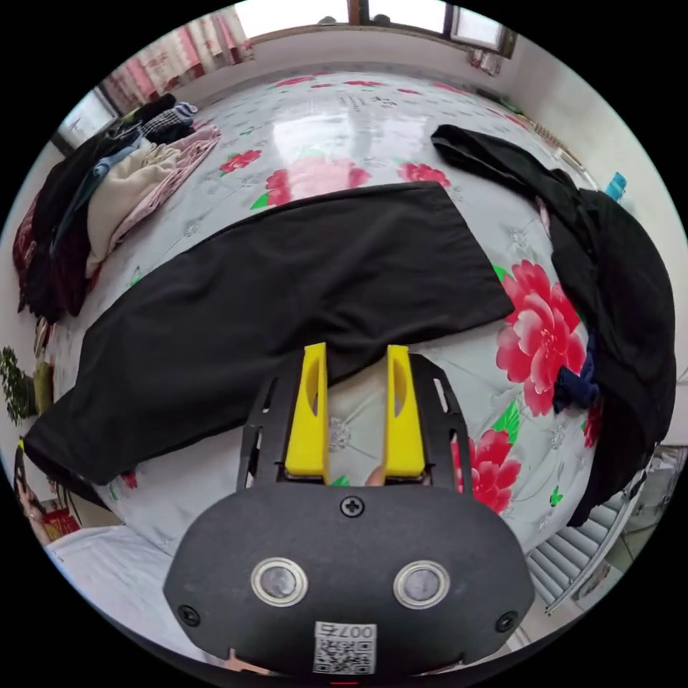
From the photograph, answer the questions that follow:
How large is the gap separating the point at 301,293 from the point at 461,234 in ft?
0.760

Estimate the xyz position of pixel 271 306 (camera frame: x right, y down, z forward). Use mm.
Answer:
(-80, -47, 205)

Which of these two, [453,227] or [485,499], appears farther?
[453,227]

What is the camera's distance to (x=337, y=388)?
20.3 centimetres

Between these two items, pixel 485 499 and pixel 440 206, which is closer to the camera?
pixel 485 499

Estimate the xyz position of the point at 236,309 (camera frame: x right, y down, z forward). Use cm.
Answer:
(-12.3, -4.6, 20.5)

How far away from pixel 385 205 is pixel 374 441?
0.952ft

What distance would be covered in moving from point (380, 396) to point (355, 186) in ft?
0.976

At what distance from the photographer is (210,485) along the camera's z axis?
7.34 inches

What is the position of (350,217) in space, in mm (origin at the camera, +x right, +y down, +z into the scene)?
(7, -167, 222)

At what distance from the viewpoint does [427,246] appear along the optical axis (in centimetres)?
21.8

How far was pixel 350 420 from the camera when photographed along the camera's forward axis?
0.650ft

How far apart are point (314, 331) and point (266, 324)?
5.3 centimetres

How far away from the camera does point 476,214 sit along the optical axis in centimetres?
23.4

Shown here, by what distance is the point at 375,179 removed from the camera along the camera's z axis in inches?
9.72

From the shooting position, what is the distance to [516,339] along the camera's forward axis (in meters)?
0.204

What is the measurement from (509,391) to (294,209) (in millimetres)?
358

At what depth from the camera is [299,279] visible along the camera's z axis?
20.7cm

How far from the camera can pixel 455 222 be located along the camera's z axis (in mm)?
227

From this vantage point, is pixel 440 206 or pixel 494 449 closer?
pixel 494 449

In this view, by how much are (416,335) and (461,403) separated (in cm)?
9.2
